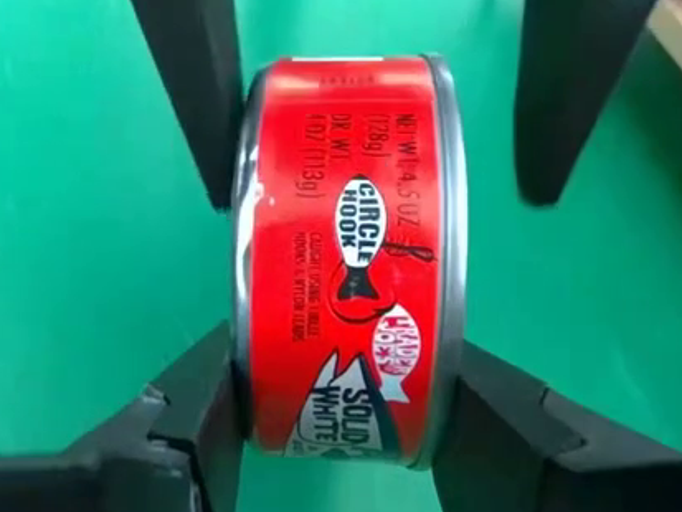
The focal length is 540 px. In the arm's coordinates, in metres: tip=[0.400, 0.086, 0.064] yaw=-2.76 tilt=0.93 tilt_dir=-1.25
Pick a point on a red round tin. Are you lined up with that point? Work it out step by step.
Red round tin: at (341, 253)
Where the gripper would land, going straight down: (330, 343)
Error right in the picture ≈ -0.004 m
Error up in the picture ≈ 0.000 m
Picture right, in the arm's axes = (cos(yaw), sin(yaw)) = (cos(-2.76), sin(-2.76)) = (-0.928, -0.372)
Picture up, in the arm's axes = (-sin(yaw), cos(yaw)) = (0.372, -0.928)
Move = error right × picture right + error up × picture up = -0.004 × (-0.928, -0.372) + 0.000 × (0.372, -0.928) = (0.004, 0.001) m
Target = tip + move = (0.400, 0.086) + (0.004, 0.001) = (0.404, 0.087) m
Distance to move = √(0.004² + 0.001²) = 0.004 m
Lined up (within 0.02 m)? 0.004 < 0.02, so yes
